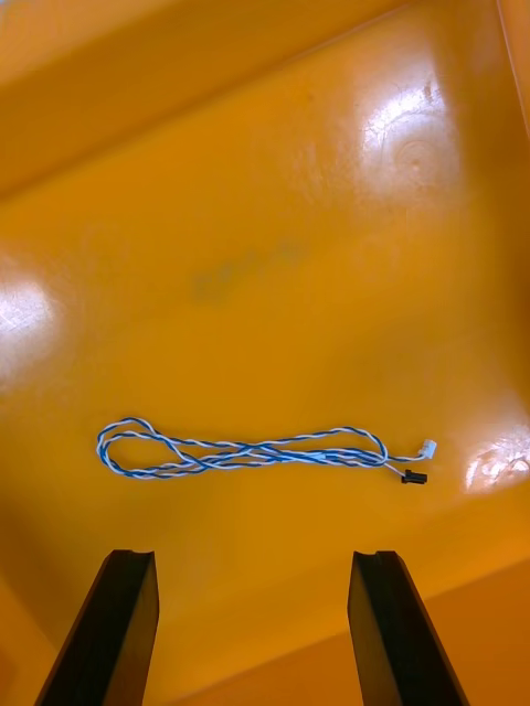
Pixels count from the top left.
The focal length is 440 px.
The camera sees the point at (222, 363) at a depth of 19.5 cm.
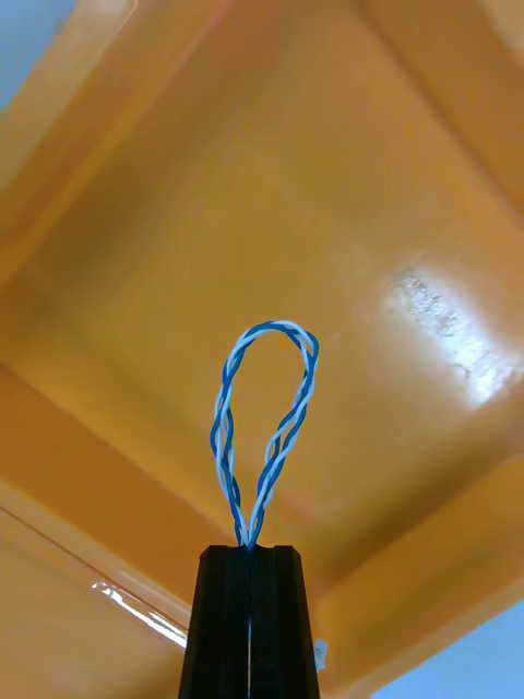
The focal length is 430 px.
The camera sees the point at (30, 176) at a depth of 17.6 cm.
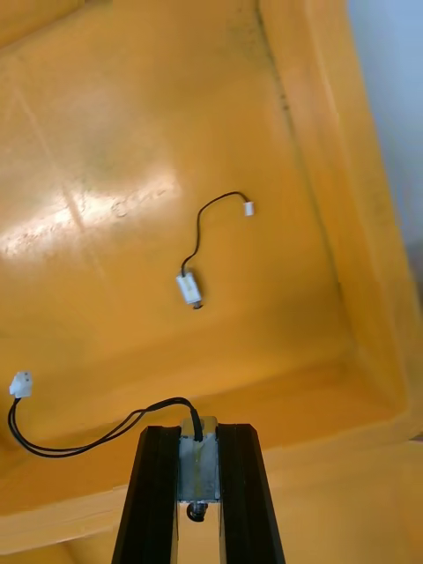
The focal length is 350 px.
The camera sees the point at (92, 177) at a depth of 22.8 cm.
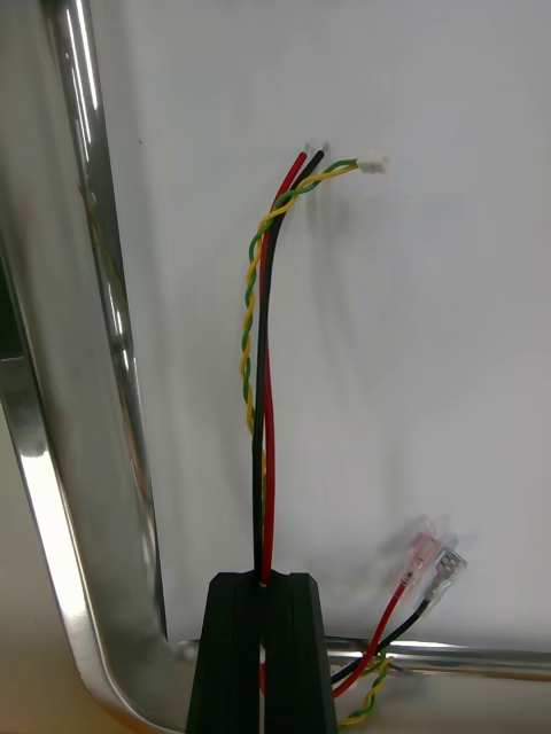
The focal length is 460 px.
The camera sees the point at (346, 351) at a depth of 12.8 cm.
